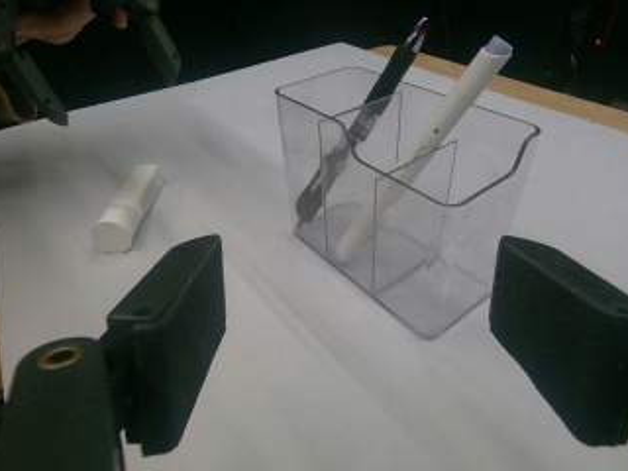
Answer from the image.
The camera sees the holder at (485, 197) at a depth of 17.9 centimetres.
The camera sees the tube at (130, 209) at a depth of 30.2 centimetres.
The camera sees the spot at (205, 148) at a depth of 41.5 centimetres.
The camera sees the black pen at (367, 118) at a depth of 23.6 centimetres.
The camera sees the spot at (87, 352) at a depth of 6.3 centimetres.
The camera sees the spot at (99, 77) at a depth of 67.5 centimetres.
